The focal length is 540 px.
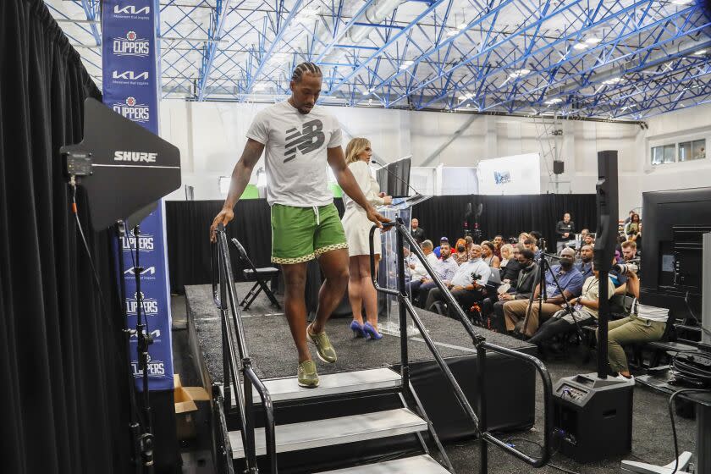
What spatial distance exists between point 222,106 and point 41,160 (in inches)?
528

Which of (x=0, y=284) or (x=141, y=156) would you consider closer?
(x=0, y=284)

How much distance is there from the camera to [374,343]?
12.9 feet

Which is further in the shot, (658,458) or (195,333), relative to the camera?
(195,333)

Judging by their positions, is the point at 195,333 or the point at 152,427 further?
the point at 195,333

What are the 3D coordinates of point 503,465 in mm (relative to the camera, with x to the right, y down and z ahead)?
(881, 1361, 3238)

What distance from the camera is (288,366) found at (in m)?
3.37

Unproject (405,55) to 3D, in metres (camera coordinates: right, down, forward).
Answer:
(1.15, -4.23, 12.66)

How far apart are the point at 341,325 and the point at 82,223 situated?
106 inches

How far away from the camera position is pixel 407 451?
2975 millimetres

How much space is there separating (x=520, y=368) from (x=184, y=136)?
1264cm

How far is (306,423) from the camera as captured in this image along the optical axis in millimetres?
2875

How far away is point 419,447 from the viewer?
3006 millimetres

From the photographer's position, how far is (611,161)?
2.87 metres

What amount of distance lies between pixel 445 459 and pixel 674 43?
13745 mm

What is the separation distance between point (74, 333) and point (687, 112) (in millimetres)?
19590

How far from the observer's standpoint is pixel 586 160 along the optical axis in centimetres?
1853

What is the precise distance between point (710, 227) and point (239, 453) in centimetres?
223

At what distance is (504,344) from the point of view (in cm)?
378

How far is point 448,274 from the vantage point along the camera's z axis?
781cm

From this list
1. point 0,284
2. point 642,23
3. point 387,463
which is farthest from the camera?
point 642,23

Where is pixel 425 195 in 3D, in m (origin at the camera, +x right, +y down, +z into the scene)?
(0.46, -0.27, 3.58)

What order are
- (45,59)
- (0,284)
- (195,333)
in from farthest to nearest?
(195,333) > (45,59) > (0,284)
